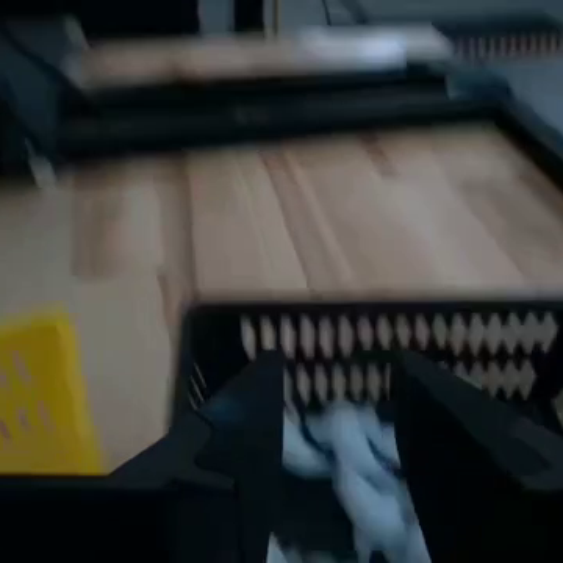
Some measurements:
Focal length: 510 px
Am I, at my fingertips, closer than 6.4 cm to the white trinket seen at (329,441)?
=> nope
